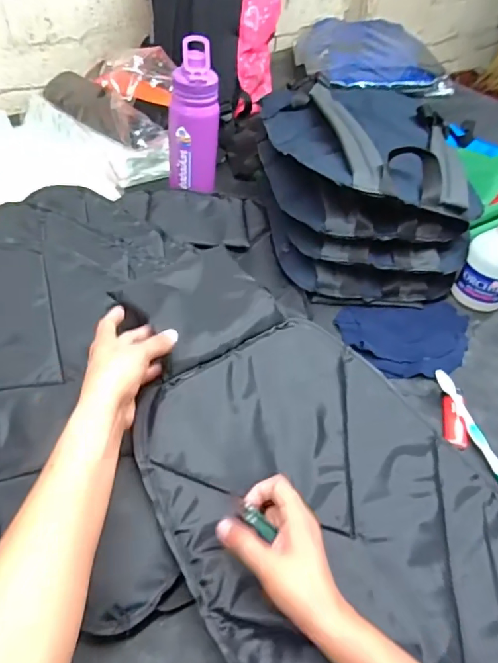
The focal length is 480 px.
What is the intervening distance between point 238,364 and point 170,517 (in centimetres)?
16.3

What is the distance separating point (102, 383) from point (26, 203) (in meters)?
0.43

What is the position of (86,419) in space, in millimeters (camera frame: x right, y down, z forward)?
(-123, 66, 361)

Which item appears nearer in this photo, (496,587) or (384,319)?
(496,587)

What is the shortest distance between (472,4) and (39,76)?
156.3 centimetres

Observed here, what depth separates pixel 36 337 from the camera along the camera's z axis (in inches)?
21.06

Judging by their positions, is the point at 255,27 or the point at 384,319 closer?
the point at 384,319

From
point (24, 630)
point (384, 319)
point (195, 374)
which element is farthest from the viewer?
point (384, 319)

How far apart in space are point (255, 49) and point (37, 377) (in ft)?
2.72

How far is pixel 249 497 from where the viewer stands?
0.42m

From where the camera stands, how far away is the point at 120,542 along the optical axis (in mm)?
427

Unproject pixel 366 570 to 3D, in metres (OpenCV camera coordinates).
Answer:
(0.108, 0.220, 0.439)

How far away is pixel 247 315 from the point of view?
0.53m

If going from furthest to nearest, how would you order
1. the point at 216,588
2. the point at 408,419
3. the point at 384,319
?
the point at 384,319
the point at 408,419
the point at 216,588

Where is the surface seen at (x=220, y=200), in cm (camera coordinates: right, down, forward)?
(-4.5, -20.7, 75.4)

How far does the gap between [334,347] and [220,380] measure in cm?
15.2

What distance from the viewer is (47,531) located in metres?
0.30

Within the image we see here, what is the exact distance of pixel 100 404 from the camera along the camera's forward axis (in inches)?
14.64

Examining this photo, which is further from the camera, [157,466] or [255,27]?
[255,27]

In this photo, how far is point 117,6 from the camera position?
1.07 meters

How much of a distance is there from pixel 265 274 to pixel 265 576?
42.8cm

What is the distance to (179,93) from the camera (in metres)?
0.71

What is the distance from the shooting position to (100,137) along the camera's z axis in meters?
0.89
